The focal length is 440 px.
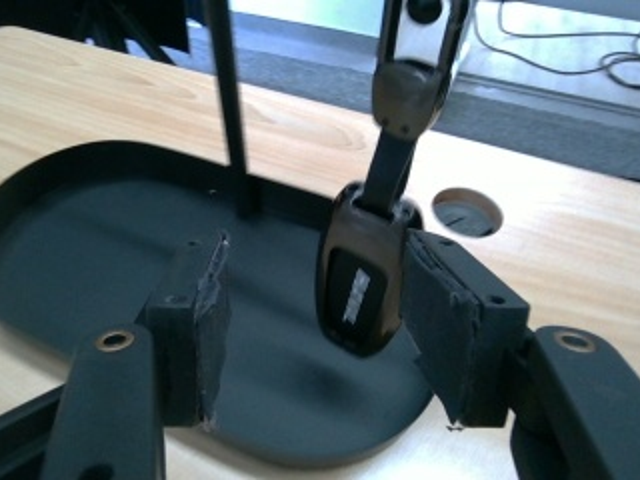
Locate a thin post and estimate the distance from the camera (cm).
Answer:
[227,91], 21.9 cm

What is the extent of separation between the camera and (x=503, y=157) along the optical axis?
37.0cm

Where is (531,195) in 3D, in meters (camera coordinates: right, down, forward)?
(0.158, -0.034, 0.342)

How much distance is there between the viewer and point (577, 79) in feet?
5.580

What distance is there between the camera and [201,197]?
1.027ft

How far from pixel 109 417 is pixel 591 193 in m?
0.380

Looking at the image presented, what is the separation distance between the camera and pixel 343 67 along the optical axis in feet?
5.546

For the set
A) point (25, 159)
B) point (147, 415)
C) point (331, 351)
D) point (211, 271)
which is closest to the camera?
point (147, 415)

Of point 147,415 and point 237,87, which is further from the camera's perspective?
point 237,87

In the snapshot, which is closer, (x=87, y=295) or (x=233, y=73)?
(x=233, y=73)

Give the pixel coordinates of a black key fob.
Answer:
(363, 275)

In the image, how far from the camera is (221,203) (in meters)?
0.311

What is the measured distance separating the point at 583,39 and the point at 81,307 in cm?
222.9

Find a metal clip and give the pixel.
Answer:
(411, 51)

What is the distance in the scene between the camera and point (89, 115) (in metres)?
0.374

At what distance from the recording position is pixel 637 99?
5.374 ft

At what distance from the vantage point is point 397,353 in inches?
9.76

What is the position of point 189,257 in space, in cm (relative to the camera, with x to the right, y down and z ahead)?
(-2.7, 0.4, 8.8)

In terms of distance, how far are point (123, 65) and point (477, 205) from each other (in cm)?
36.8

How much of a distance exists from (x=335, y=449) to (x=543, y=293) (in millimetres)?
165
